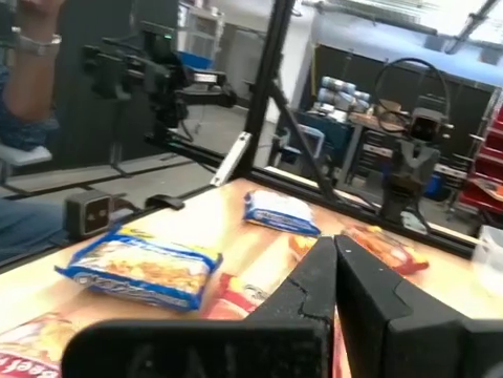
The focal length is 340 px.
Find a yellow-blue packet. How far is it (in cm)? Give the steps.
Location: (136, 268)
Edges: (79, 251), (206, 283)
Span in pixels = √((206 − 79)² + (283 − 251)²) = 131 px
True span ≈ 12.9 cm
Distance from the camera = focal length × true span ÷ span in pixels = 340 × 12.9 ÷ 131 = 33.5 cm
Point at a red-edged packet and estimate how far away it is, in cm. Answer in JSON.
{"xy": [237, 298], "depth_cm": 33.5}
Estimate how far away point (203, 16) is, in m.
4.232
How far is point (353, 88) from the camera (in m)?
2.702
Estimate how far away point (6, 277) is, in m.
0.315
